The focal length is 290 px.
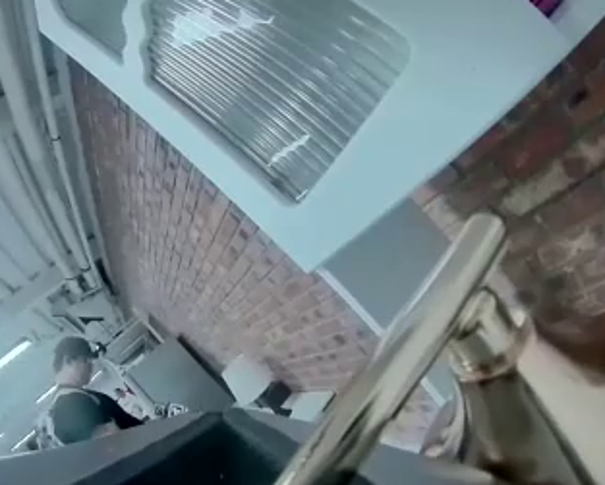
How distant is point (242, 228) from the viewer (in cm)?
93.9

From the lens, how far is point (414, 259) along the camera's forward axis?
0.433 meters

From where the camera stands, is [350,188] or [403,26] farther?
[350,188]

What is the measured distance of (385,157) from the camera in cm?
21.6

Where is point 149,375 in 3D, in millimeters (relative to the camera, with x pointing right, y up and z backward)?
(-1172, -1071, -1946)

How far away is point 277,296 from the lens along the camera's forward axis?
41.11 inches

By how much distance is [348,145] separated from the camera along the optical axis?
0.228m

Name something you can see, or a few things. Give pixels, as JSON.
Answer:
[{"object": "stem", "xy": [403, 354]}]

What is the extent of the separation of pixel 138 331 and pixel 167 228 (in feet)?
7.239

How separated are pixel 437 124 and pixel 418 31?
0.185ft

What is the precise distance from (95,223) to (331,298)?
2.046m

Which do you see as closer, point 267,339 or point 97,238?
point 267,339

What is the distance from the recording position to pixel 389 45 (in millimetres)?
171

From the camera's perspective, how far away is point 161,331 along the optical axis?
104.03 inches

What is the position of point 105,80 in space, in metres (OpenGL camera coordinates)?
(-0.273, 0.250, -0.337)

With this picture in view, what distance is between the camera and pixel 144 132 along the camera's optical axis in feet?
3.047

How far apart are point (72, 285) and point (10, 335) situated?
43.28 inches

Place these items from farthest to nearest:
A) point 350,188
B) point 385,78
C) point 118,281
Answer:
point 118,281, point 350,188, point 385,78
